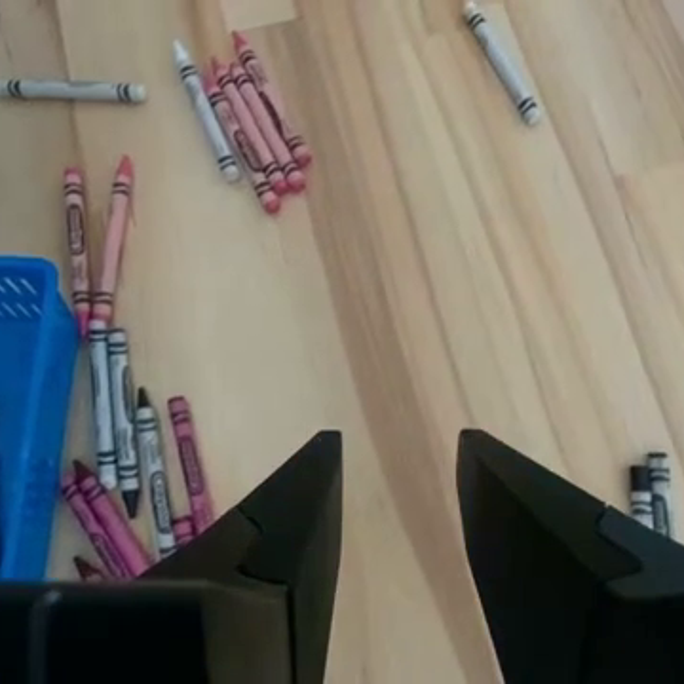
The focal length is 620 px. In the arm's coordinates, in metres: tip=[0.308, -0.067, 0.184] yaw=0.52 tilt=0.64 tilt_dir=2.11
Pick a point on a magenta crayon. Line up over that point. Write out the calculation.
Magenta crayon: at (130, 550)
Where the gripper would land: (373, 498)
Offset right in the image ≈ -0.111 m
Offset up in the image ≈ -0.024 m
Image right, in the arm's axes = (cos(yaw), sin(yaw)) = (cos(0.52), sin(0.52)) = (0.868, 0.497)
Image up, in the arm's axes = (-sin(yaw), cos(yaw)) = (-0.497, 0.868)
Move = offset right × image right + offset up × image up = -0.111 × (0.868, 0.497) + (-0.024) × (-0.497, 0.868) = (-0.084, -0.076) m
New position = tip + move = (0.308, -0.067) + (-0.084, -0.076) = (0.224, -0.143) m
Distance to move = √((-0.084)² + (-0.076)²) = 0.113 m
Lined up before moving (within 0.02 m)? 0.113 ≥ 0.02, so no
